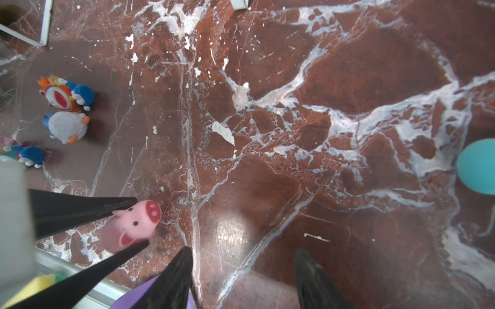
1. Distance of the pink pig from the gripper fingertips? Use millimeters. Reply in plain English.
About 85 millimetres.
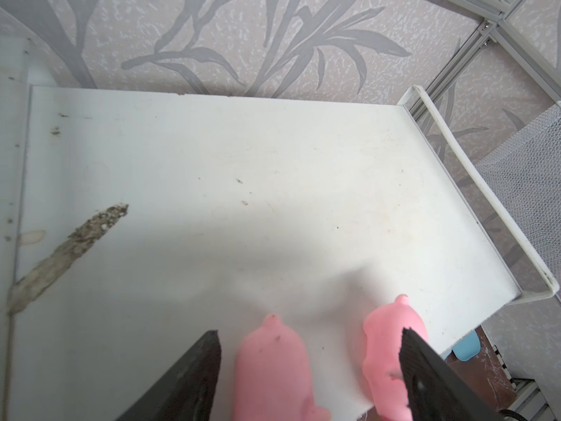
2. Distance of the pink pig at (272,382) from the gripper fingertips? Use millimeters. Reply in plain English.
About 18 millimetres.
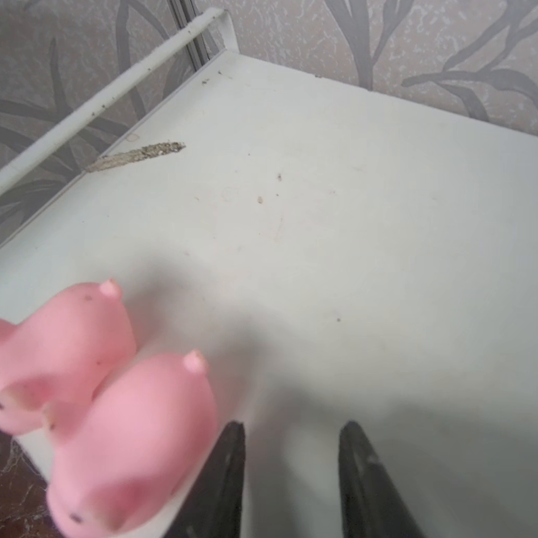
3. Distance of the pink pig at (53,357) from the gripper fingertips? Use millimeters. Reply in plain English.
About 69 millimetres.
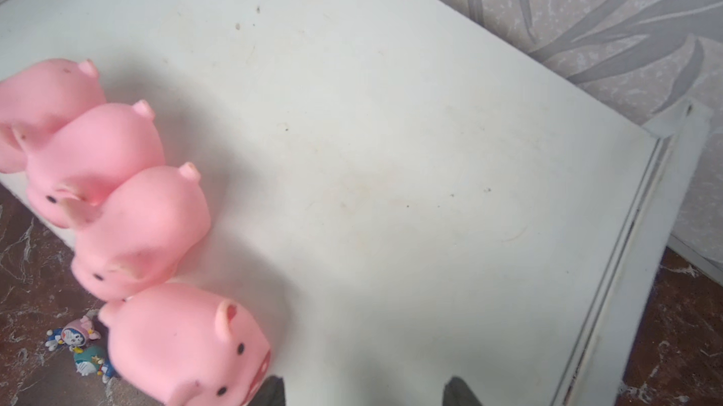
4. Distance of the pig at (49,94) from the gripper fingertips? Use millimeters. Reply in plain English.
About 140 millimetres.
